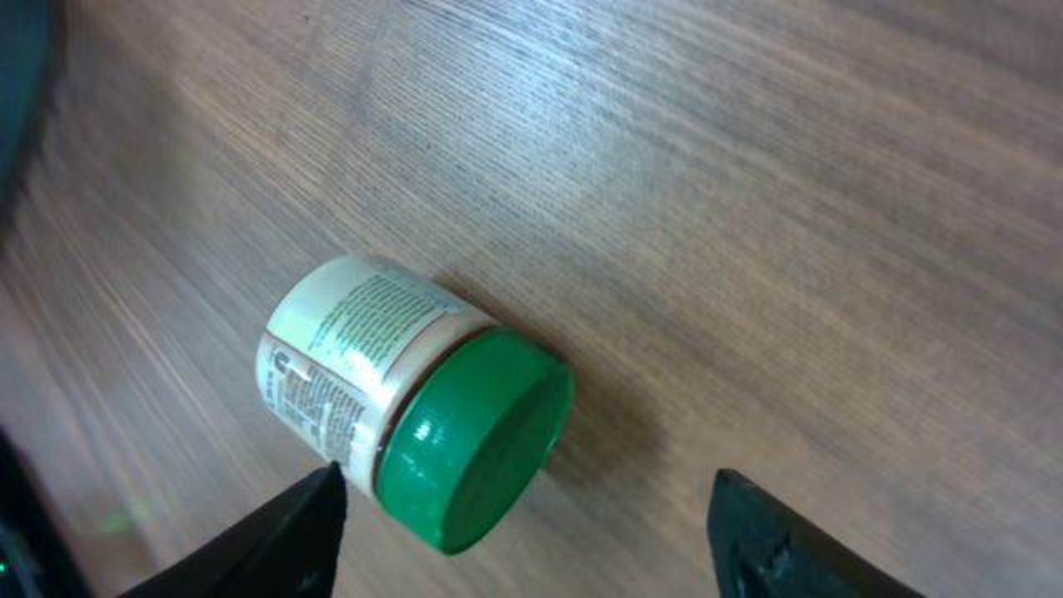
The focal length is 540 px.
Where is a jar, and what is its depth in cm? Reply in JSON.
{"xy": [419, 392], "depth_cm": 13.9}
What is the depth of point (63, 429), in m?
0.39
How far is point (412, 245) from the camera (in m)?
0.22
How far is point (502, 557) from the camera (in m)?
0.21
